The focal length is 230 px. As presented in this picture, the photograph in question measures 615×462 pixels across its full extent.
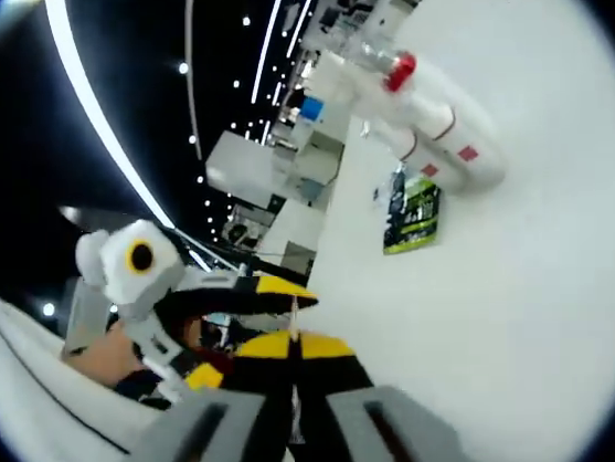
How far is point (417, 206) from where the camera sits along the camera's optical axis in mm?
278

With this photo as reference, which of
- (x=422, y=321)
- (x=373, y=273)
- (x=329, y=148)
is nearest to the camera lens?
(x=422, y=321)

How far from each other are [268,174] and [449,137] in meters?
4.434

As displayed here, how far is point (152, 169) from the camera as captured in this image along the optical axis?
9.560 ft

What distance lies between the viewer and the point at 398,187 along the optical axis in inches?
13.53

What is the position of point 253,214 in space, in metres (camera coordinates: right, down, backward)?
(-1.305, -0.388, -5.483)

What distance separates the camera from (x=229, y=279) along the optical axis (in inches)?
7.37

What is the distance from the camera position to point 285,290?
0.553 ft

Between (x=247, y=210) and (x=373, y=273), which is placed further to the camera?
(x=247, y=210)

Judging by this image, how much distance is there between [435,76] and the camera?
0.440 ft

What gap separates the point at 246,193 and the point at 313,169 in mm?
1622

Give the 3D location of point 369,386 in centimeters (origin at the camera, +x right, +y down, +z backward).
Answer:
(2.4, 5.8, -7.0)

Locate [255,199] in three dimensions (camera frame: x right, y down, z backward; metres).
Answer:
(-1.077, -0.657, -4.705)

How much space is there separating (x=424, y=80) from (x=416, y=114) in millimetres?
31

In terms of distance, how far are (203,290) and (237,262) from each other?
2.052ft

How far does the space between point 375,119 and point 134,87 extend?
2.883 m

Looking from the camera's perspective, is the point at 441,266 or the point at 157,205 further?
the point at 157,205

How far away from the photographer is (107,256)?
120 millimetres

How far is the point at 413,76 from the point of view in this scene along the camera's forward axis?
0.443 feet

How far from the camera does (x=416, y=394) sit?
6.01 inches

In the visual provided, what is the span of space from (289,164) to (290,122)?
1.759 meters

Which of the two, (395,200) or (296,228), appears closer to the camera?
(395,200)

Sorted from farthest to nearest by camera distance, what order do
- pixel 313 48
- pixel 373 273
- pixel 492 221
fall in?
pixel 313 48 > pixel 373 273 > pixel 492 221
